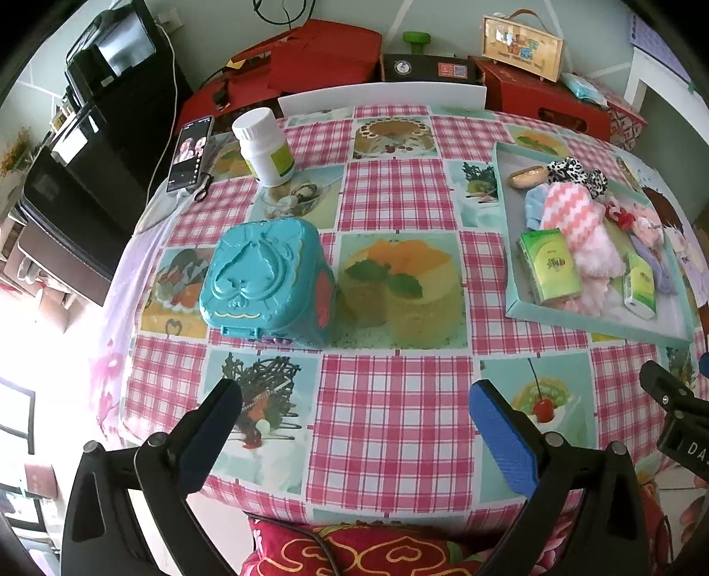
Let me know the depth of the surface at (413,166). (in mm) A rough figure will do. Don't use digits.
=> three hundred millimetres
Depth ordering question: the surface at (146,281) in front of the surface at (261,401) relative to the camera?
=> no
In this picture, how far from the camera is the surface at (236,105) (mm)? A rough figure will do. Don't use digits.
=> four hundred thirty-seven millimetres
Is it the surface at (375,340) or the surface at (369,71) that's closer to the camera?
=> the surface at (375,340)
What distance is there between the surface at (146,281) and the surface at (574,236) (mm)? A rough figure will do. Don't use digits.
=> five hundred two millimetres
What's the range from the camera to the surface at (574,236) (mm)? A rough figure will do. Don't use digits.
=> one hundred ninety-two millimetres
